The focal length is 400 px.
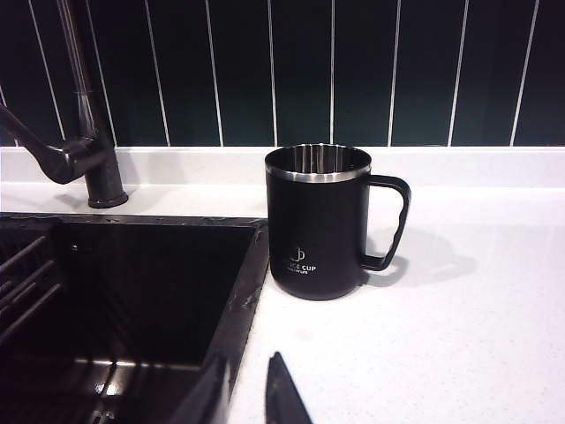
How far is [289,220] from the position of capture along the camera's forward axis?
305 millimetres

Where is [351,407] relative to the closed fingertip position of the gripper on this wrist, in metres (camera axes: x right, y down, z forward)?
(0.047, 0.078, 0.141)

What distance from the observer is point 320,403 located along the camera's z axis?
9.44 inches

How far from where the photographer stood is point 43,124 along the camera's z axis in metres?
0.582

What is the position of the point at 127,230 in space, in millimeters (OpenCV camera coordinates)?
(-183, 22, 461)

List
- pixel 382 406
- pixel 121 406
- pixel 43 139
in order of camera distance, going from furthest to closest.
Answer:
pixel 43 139, pixel 121 406, pixel 382 406

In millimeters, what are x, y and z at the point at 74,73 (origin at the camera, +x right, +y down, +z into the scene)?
(-244, -157, 462)

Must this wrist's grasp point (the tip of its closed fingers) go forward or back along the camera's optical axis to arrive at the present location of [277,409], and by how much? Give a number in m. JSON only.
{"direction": "back", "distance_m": 0.019}

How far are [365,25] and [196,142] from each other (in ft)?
0.886

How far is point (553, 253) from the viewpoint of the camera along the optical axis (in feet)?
1.259

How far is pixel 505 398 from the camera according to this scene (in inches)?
9.36

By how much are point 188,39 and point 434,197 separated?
1.232ft

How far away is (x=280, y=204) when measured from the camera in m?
0.306

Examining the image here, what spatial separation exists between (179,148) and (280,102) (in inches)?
6.25

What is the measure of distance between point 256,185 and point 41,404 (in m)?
0.381

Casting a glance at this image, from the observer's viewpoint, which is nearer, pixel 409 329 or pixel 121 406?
pixel 409 329

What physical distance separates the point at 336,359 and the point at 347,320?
4.1cm

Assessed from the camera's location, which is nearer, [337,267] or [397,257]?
[337,267]

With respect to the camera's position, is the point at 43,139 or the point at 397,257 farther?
the point at 43,139

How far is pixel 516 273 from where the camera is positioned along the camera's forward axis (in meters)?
0.357

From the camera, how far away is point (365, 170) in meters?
0.296

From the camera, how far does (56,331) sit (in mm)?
528

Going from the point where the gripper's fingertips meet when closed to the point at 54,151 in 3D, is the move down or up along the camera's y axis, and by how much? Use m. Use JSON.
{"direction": "up", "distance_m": 0.101}

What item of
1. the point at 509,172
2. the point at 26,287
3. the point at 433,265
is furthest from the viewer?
the point at 509,172

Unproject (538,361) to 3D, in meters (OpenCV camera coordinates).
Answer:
(0.164, 0.099, 0.263)

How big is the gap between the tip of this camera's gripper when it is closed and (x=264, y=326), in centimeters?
21.3

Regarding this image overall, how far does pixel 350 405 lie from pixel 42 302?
15.09 inches
